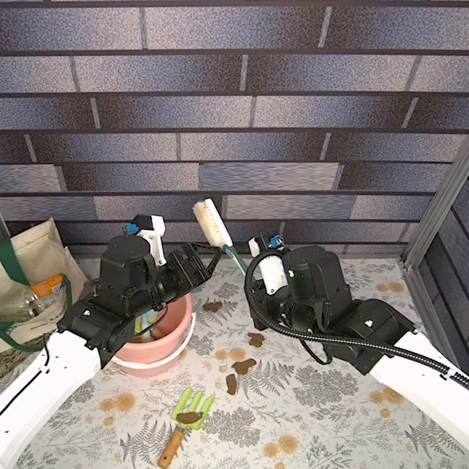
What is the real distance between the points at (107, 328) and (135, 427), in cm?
45.1
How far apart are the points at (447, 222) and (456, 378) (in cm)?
82.8
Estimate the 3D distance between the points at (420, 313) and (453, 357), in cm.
13.6
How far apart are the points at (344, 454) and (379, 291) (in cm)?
48.8
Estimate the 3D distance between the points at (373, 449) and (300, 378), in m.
0.208
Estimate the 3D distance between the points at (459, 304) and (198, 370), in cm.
68.7
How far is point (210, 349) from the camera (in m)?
1.036
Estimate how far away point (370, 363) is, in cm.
49.6
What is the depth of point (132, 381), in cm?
98.8
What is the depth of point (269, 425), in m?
0.918
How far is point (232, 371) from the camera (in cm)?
99.6
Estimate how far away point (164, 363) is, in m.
0.880
